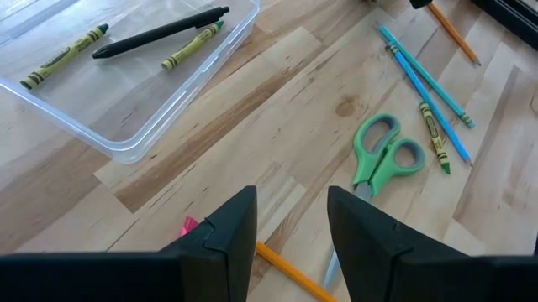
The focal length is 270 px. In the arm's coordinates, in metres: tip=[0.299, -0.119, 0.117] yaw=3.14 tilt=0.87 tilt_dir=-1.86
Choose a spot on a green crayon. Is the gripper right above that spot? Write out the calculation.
Green crayon: pixel (56, 63)
Going straight down, the gripper lands at: (235, 244)
Error right in the picture ≈ -0.163 m
Error up in the picture ≈ 0.141 m
Picture right, in the arm's axes = (cos(yaw), sin(yaw)) = (cos(3.14), sin(3.14)) = (-1.000, 0.002)
Picture up, in the arm's axes = (-sin(yaw), cos(yaw)) = (-0.002, -1.000)
Move = error right · picture right + error up · picture up = -0.163 · (-1.000, 0.002) + 0.141 · (-0.002, -1.000) = (0.163, -0.141) m
Goal = tip + move = (0.299, -0.119) + (0.163, -0.141) = (0.462, -0.260) m
Distance to move = √(0.163² + (-0.141)²) = 0.216 m
Lined up (within 0.02 m)? 0.216 ≥ 0.02, so no
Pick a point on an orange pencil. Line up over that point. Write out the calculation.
Orange pencil: pixel (264, 251)
Going straight down, the gripper lands at: (235, 244)
Error right in the picture ≈ 0.022 m
Error up in the picture ≈ -0.005 m
Picture right, in the arm's axes = (cos(yaw), sin(yaw)) = (cos(3.14), sin(3.14)) = (-1.000, 0.002)
Picture up, in the arm's axes = (-sin(yaw), cos(yaw)) = (-0.002, -1.000)
Move = error right · picture right + error up · picture up = 0.022 · (-1.000, 0.002) + (-0.005) · (-0.002, -1.000) = (-0.022, 0.005) m
Goal = tip + move = (0.299, -0.119) + (-0.022, 0.005) = (0.277, -0.114) m
Distance to move = √((-0.022)² + 0.005²) = 0.023 m
Already lined up (within 0.02 m)? 0.023 ≥ 0.02, so no
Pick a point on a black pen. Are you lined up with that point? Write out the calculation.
Black pen: pixel (206, 18)
Going straight down, the gripper lands at: (235, 244)
Error right in the picture ≈ -0.047 m
Error up in the picture ≈ 0.223 m
Picture right, in the arm's axes = (cos(yaw), sin(yaw)) = (cos(3.14), sin(3.14)) = (-1.000, 0.002)
Picture up, in the arm's axes = (-sin(yaw), cos(yaw)) = (-0.002, -1.000)
Move = error right · picture right + error up · picture up = -0.047 · (-1.000, 0.002) + 0.223 · (-0.002, -1.000) = (0.047, -0.223) m
Goal = tip + move = (0.299, -0.119) + (0.047, -0.223) = (0.346, -0.342) m
Distance to move = √(0.047² + (-0.223)²) = 0.228 m
Lined up (within 0.02 m)? 0.228 ≥ 0.02, so no
